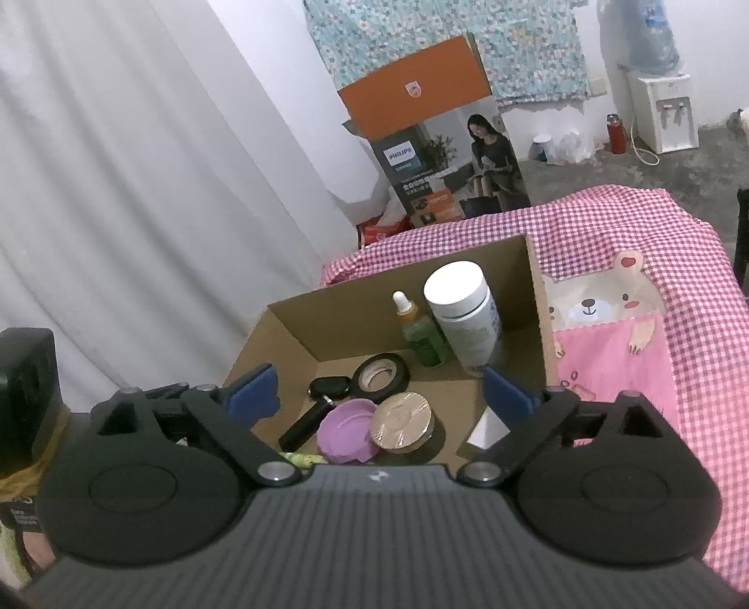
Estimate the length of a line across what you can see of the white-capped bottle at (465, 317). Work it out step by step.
Physical size ≈ 5.2 cm
Edges: (441, 330), (495, 303)
Size in pixels = √((495 - 441)² + (330 - 303)²) = 60 px
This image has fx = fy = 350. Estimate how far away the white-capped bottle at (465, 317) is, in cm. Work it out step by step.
Distance = focal length · physical size / size in pixels = 350 · 5.2 / 60 = 30.3 cm
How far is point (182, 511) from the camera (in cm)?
4.1
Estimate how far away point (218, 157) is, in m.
1.28
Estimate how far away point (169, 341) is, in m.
1.09
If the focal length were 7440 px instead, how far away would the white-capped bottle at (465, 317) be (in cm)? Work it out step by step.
Distance = focal length · physical size / size in pixels = 7440 · 5.2 / 60 = 644.8 cm
